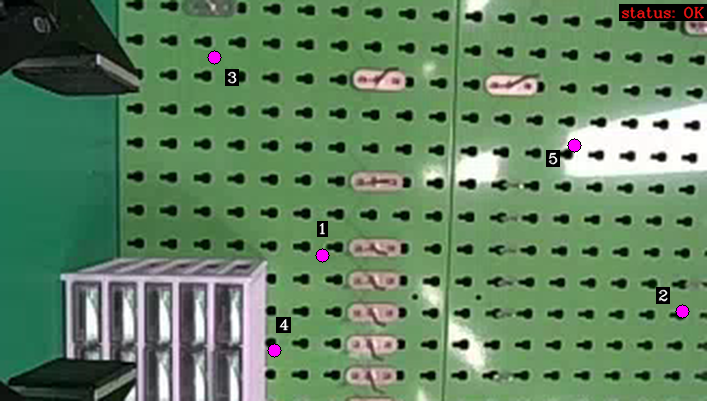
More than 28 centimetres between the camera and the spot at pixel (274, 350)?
yes
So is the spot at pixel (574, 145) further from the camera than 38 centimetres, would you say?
yes
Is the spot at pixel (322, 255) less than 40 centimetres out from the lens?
no
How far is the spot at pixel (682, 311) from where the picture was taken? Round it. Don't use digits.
seventy-three centimetres
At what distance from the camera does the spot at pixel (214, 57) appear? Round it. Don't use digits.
sixty-eight centimetres
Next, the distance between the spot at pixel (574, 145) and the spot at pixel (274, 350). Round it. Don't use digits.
fifty-five centimetres
